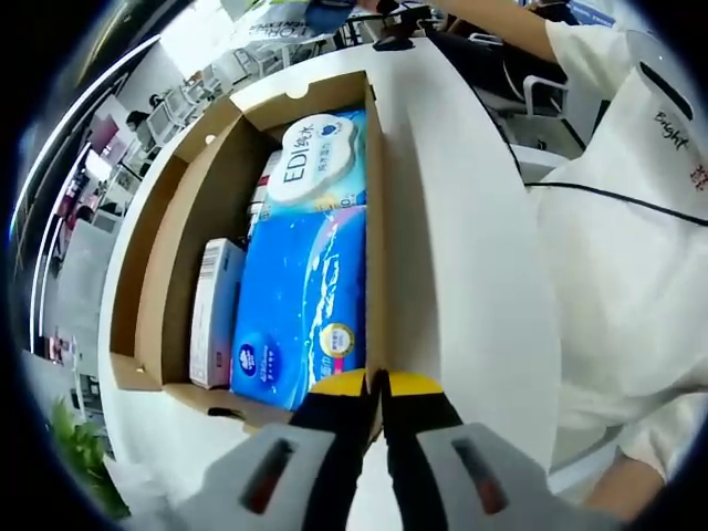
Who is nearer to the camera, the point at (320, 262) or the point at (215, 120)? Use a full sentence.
Of the point at (215, 120) and the point at (320, 262), the one nearer the lens is the point at (320, 262).
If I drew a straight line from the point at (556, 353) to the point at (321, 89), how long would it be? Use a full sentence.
The Euclidean distance from the point at (556, 353) to the point at (321, 89) measures 337 millimetres.
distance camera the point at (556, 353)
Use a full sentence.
The point at (556, 353) sits 140 millimetres from the camera.
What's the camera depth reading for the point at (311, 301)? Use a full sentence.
From the lens, the point at (311, 301) is about 134 millimetres away.
